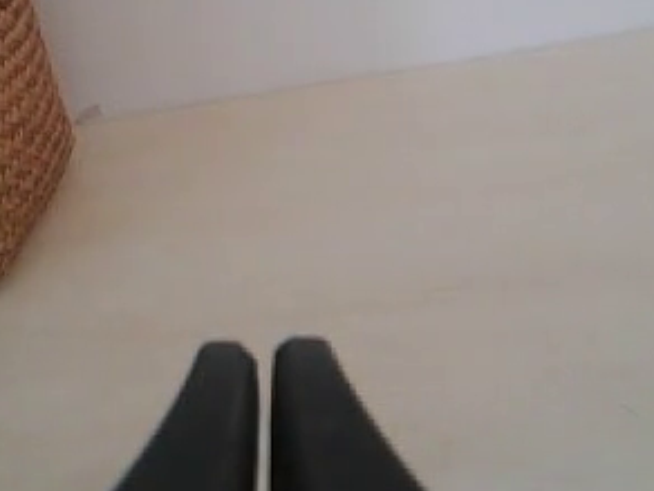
> what depth is the surface at (14, 328) at
A: 310 mm
B: 510 mm
B
> The surface at (263, 299) vs the surface at (343, 14): is the first one nearer the camera?
A: Yes
B: No
A
> farther from camera: the surface at (225, 335) than the surface at (193, 433)?
A: No
B: Yes
B
> Camera-to-surface at (646, 458) range?
A: 598 mm
B: 372 mm
C: 231 mm
D: 144 mm
B
